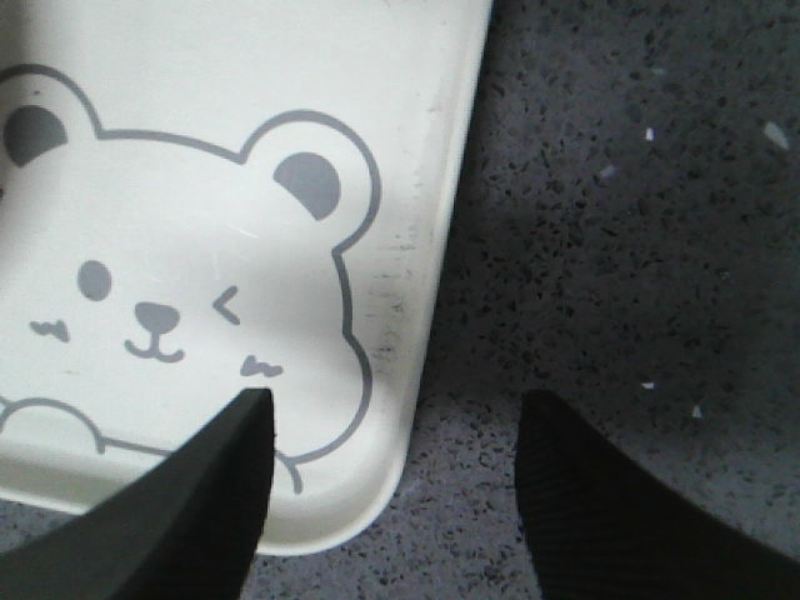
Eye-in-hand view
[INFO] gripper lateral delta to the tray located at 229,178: Left: 4.2 centimeters.
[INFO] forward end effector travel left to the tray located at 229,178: 5.2 centimeters.
